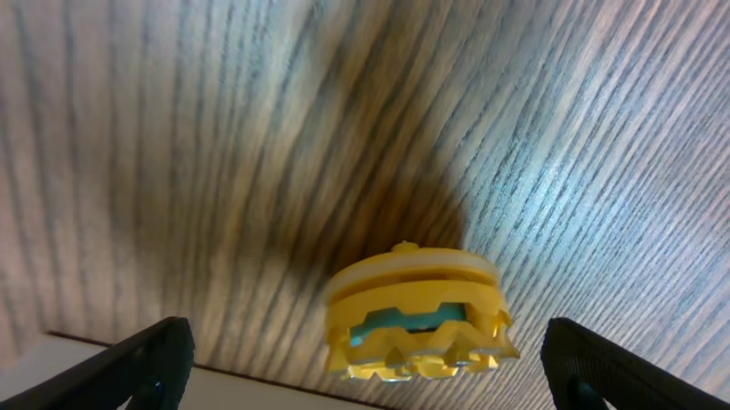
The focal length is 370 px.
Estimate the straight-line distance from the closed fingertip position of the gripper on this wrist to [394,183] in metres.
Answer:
0.04

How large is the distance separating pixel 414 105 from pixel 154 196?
0.268ft

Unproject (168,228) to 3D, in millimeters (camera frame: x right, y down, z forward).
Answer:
(-61, 8, 116)

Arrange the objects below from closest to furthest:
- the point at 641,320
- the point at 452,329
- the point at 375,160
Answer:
the point at 452,329
the point at 375,160
the point at 641,320

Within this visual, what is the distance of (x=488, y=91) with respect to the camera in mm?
101

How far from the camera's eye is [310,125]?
0.340 feet

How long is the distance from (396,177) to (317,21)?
4.7 centimetres

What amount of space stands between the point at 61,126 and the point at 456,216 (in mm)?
118

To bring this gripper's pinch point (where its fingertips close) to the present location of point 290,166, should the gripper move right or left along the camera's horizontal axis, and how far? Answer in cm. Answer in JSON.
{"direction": "left", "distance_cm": 2.1}

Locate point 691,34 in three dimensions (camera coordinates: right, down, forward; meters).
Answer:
(0.086, -0.044, 0.096)

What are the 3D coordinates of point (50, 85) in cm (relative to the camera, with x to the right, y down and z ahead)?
(-8.3, -3.1, 9.7)

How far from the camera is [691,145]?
4.29 inches

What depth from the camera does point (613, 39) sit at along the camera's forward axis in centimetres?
9.6

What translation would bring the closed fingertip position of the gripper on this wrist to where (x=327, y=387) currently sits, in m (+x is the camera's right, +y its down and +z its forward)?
(-0.013, 0.040, 0.054)

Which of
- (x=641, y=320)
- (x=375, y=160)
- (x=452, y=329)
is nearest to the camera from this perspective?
(x=452, y=329)

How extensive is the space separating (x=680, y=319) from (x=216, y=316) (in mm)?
173

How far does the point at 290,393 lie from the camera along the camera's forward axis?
0.478ft

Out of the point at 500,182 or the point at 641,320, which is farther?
the point at 641,320

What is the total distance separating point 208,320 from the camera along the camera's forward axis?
13.3 centimetres

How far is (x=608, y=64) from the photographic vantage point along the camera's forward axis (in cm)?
9.9

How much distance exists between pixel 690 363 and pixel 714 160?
91 millimetres

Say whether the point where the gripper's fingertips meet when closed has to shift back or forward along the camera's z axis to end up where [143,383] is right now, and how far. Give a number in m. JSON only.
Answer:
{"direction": "back", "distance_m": 0.018}

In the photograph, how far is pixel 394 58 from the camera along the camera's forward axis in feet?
0.32

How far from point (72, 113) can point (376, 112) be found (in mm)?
84

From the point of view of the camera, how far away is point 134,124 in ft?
0.34

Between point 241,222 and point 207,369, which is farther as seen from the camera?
point 207,369
